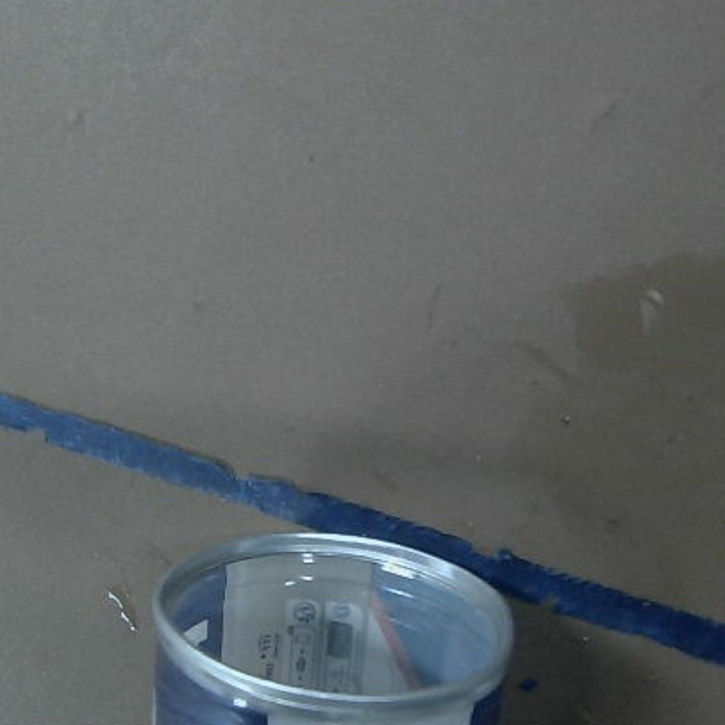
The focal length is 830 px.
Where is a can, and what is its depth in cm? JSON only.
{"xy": [333, 699], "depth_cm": 14.5}
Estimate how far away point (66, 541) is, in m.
0.23
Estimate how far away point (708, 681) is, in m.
0.20
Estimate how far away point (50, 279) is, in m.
0.22
